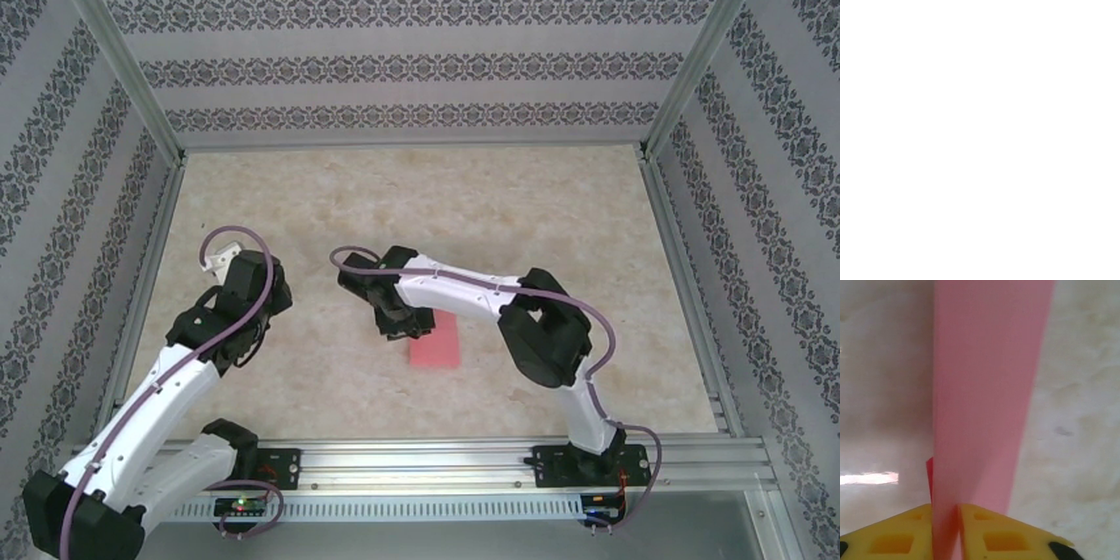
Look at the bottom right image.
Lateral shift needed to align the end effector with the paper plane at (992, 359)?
right 24 mm

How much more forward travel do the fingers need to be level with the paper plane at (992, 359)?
roughly 67 mm

